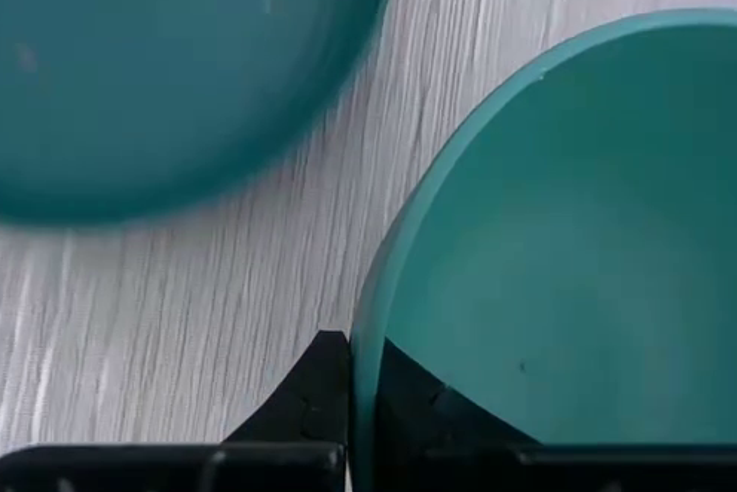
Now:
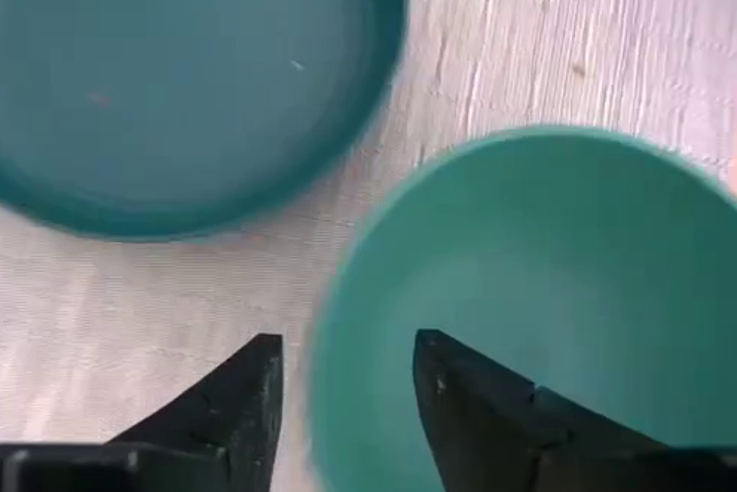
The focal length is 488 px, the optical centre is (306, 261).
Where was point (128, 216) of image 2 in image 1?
[72, 202]
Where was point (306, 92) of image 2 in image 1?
[277, 32]
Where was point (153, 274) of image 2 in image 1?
[112, 268]
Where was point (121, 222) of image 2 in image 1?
[63, 210]
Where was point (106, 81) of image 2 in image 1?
[29, 35]
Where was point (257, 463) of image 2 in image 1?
on the gripper
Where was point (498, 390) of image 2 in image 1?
on the gripper
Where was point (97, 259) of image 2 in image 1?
[43, 255]
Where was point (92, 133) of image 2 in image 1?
[19, 102]
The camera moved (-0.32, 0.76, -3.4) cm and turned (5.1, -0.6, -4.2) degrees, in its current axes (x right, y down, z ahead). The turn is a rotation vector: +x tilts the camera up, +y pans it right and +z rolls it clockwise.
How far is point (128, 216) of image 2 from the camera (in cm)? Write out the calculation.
Same point in image 1: (72, 202)
Lens distortion: small
With the camera's turn undone = (72, 202) rotated by (-5.1, 0.6, 4.2) degrees = (83, 229)
Shift in x = 83 - 128 = -45 px
Pixels from centre = 83 - 306 = -223 px
Depth = (focal length · move right - pixels from centre · move ahead) / shift = (488 · (-0.32) - (-223) · (-3.4)) / (-45) = (-156.16 - 758.2) / (-45) = -914.36 / (-45) = 20.3 cm
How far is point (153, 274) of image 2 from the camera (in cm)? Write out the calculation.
Same point in image 1: (112, 268)
Lens distortion: small
With the camera's turn undone = (112, 268) rotated by (-5.1, 0.6, 4.2) degrees = (116, 297)
Shift in x = 116 - 153 = -37 px
Pixels from centre = 116 - 306 = -190 px
Depth = (focal length · move right - pixels from centre · move ahead) / shift = (488 · (-0.32) - (-190) · (-3.4)) / (-37) = (-156.16 - 646) / (-37) = -802.16 / (-37) = 21.7 cm
